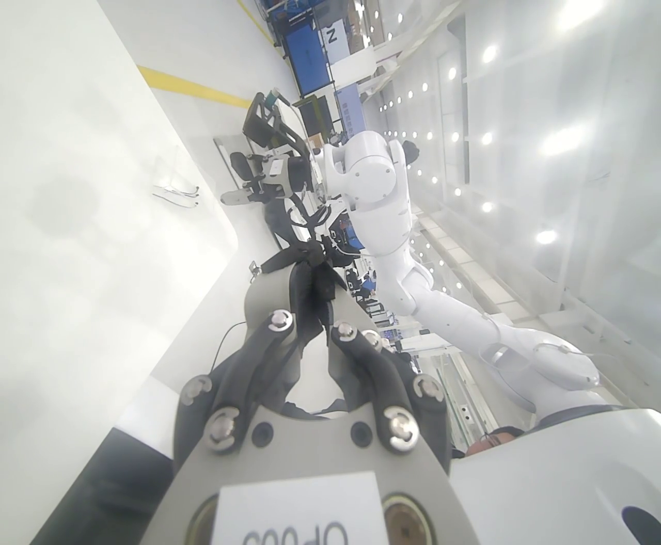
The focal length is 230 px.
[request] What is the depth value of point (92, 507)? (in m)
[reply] Close to 0.476 m.
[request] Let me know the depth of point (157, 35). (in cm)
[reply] Roughly 149.5 cm.
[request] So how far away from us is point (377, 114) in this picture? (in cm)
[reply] Approximately 657.1 cm.
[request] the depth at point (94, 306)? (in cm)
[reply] It's 25.5 cm away.
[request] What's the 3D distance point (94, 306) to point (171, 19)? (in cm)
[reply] About 251.1 cm, straight-line.
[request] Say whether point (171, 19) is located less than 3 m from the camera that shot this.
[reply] Yep
